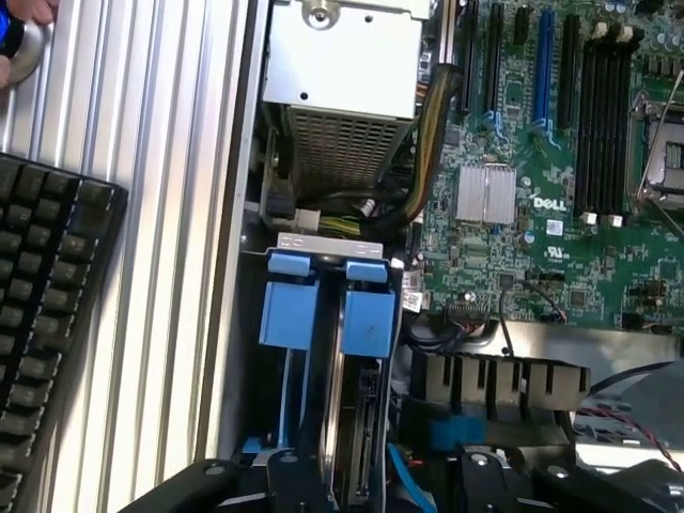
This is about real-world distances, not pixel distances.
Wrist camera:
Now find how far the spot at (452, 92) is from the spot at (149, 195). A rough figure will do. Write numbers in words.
Twenty-four centimetres
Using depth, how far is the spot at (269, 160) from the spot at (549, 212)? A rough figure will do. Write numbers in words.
Twenty-three centimetres
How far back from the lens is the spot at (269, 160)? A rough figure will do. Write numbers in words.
Nineteen centimetres
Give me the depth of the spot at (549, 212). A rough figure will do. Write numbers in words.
Thirty-two centimetres
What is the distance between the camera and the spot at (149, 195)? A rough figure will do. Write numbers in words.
Thirty-three centimetres
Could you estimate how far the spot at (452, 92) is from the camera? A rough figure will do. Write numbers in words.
Twenty-four centimetres
